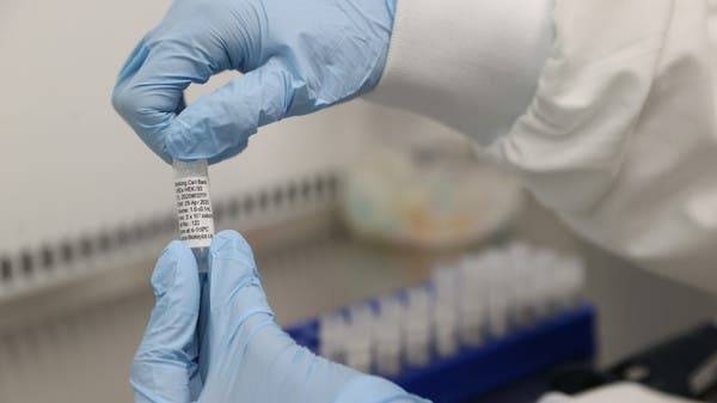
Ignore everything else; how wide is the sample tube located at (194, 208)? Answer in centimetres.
Somewhere near 1.2 cm.

